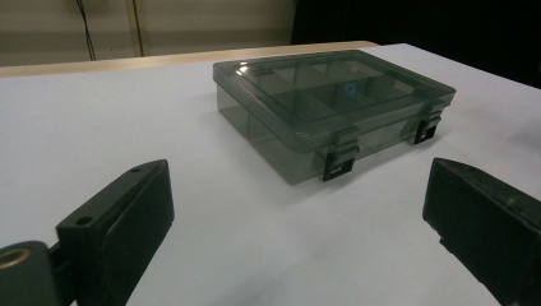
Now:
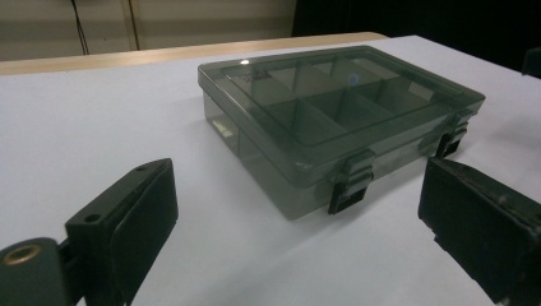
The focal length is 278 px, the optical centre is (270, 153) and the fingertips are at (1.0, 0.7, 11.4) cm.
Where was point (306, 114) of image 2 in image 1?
[304, 101]
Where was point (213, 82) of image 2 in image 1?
[227, 76]
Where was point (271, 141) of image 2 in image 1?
[276, 119]
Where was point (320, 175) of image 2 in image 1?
[316, 143]
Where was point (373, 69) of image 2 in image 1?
[362, 69]
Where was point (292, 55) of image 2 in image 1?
[293, 56]
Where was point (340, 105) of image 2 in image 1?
[333, 96]
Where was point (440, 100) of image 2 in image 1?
[417, 92]
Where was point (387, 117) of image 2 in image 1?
[369, 104]
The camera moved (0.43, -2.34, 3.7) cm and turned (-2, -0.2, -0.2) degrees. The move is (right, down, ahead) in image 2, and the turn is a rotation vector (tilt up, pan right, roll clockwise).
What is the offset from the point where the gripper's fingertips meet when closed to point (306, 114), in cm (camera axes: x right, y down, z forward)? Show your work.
In image 1: (304, 101)
Lens distortion: small
With the camera's turn undone = (304, 101) rotated by (2, 0.2, 0.2) degrees = (305, 91)
Shift in y = 91 − 114 = -23 px
Pixels from centre = 91 − 153 = -62 px
Depth = (focal length × move down − pixels from centre × move ahead) / shift = (278 × (-2.34) − (-62) × 3.7) / (-23) = (-650.52 − (-229.4)) / (-23) = -421.12 / (-23) = 18.3 cm
Right of the camera = (x − centre x) × depth / focal length = (306 − 270) × 18.3 / 278 = 2.4 cm
Down from the camera = (y − centre y) × depth / focal length = (114 − 153) × 18.3 / 278 = -2.6 cm
Offset = (right, down, depth) − fingertips = (2.4, -2.6, 18.3) − (1.0, 0.7, 11.4) = (1.4, -3.3, 6.9) cm
Is that point where the fingertips would close? no
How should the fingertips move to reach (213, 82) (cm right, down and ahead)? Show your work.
In image 1: (227, 76)
Lens distortion: small
With the camera's turn undone = (227, 76) rotated by (2, 0.2, 0.2) degrees = (228, 65)
Shift in y = 65 − 82 = -17 px
Pixels from centre = 65 − 153 = -88 px
Depth = (focal length × move down − pixels from centre × move ahead) / shift = (278 × (-2.34) − (-88) × 3.7) / (-17) = (-650.52 − (-325.6)) / (-17) = -324.92 / (-17) = 19.1 cm
Right of the camera = (x − centre x) × depth / focal length = (213 − 270) × 19.1 / 278 = -3.9 cm
Down from the camera = (y − centre y) × depth / focal length = (82 − 153) × 19.1 / 278 = -4.9 cm
Offset = (right, down, depth) − fingertips = (-3.9, -4.9, 19.1) − (1.0, 0.7, 11.4) = (-4.9, -5.6, 7.7) cm
Is that point where the fingertips would close? no
